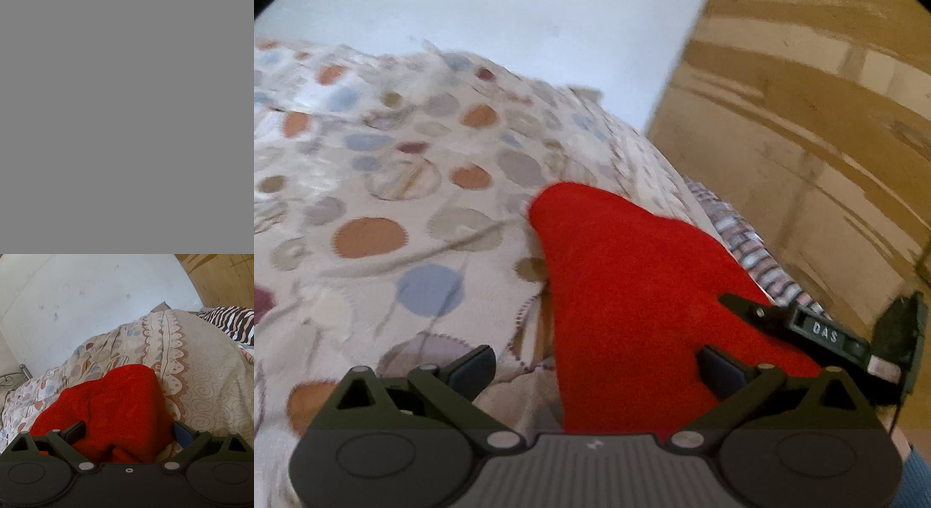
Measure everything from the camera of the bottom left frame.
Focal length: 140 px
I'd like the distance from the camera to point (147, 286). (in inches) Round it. 45 in
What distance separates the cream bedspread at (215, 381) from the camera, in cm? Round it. 16 cm
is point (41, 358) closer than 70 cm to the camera no
